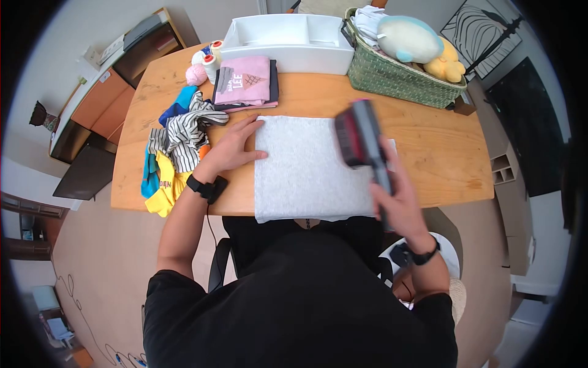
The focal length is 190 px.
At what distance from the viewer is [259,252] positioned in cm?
50.2

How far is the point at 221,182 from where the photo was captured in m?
0.43

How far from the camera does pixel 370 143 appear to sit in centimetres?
29.4

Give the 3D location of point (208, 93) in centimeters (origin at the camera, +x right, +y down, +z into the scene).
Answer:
(-24.3, -27.5, 48.0)

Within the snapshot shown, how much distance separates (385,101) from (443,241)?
2.831 feet

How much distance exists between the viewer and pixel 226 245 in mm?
550

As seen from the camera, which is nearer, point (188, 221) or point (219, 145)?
point (188, 221)

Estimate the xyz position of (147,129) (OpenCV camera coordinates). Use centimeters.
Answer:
(-47.6, -18.8, 48.1)

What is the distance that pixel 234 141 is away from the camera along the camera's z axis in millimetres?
396

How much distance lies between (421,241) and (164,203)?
0.58 m

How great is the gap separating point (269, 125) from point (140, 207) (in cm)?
47.1

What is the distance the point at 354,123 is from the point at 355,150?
49 mm

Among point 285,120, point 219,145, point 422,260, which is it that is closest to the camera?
point 422,260

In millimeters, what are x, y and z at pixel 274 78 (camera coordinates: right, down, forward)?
(-41, -281, 438)

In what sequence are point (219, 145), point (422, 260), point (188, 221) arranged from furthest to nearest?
point (219, 145)
point (188, 221)
point (422, 260)

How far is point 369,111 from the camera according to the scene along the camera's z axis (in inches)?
11.62

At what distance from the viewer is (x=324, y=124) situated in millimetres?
478

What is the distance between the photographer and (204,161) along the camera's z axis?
0.38 metres

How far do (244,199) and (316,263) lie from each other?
22.7 cm

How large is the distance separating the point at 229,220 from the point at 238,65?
0.46 meters

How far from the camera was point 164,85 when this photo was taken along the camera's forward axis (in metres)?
0.51

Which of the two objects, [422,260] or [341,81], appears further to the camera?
[341,81]
